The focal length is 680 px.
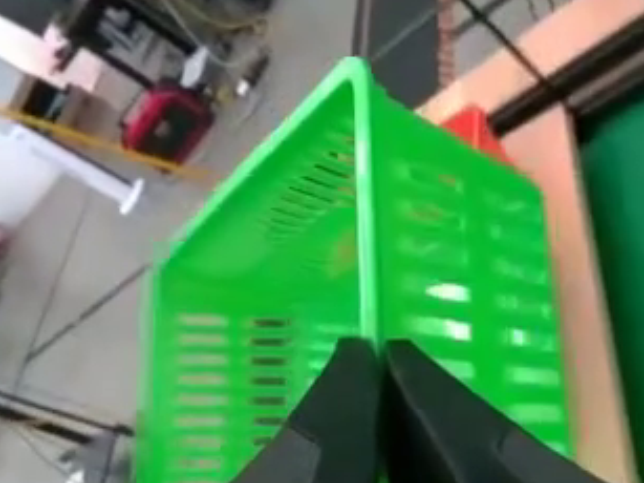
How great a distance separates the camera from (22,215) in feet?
18.005

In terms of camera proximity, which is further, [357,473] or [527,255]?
[527,255]

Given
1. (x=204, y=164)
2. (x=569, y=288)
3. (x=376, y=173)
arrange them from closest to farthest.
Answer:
(x=376, y=173), (x=569, y=288), (x=204, y=164)

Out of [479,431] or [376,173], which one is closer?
[479,431]

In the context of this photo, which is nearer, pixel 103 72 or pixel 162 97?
pixel 162 97

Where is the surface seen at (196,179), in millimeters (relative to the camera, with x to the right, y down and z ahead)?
(-761, -371, 4121)

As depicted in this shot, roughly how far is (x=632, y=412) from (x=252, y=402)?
11.48 inches

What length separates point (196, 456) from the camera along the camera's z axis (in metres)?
0.224

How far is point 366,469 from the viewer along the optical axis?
65 mm

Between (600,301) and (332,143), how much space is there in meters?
0.322

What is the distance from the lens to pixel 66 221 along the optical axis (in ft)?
17.824

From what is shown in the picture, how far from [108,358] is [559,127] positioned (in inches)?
137.28

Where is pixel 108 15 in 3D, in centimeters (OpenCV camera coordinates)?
(-150.0, -157.6, 478.8)

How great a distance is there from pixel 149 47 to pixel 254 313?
5.055 meters

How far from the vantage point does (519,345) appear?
0.479 feet

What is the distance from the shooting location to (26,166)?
17.738 ft

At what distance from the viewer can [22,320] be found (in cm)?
504.6

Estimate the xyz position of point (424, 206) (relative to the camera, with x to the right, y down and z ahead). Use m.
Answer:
(0.020, -0.007, 0.132)

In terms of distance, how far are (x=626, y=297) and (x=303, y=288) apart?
1.034 feet

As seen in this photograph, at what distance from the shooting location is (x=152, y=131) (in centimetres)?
435.7

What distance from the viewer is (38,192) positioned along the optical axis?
17.942ft

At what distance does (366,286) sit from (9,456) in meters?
4.245

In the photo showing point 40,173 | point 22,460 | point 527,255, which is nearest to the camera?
point 527,255
